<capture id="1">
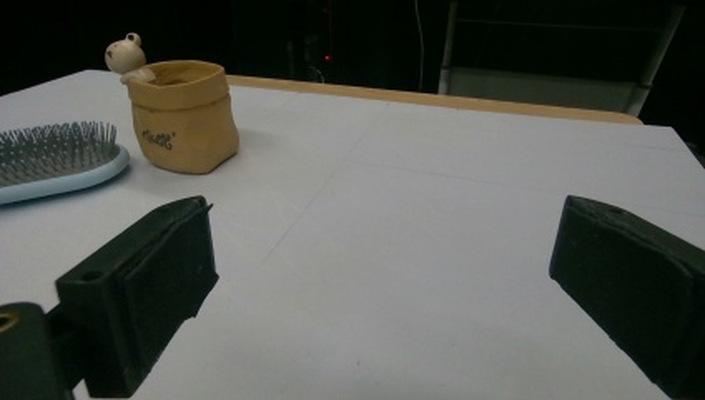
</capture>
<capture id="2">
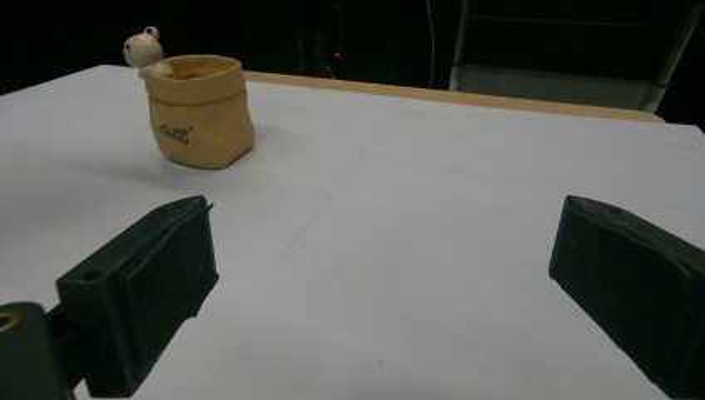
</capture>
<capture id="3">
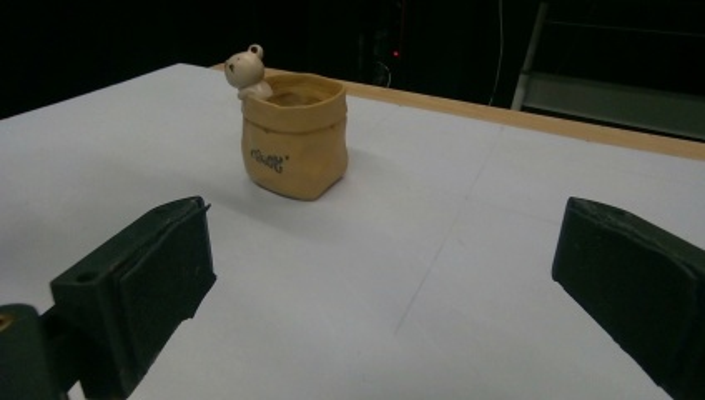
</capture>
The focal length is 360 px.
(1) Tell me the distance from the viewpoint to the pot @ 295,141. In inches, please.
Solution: Estimated at 9.8 in.
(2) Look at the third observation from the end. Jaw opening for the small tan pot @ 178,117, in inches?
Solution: It's about 3.0 in across.
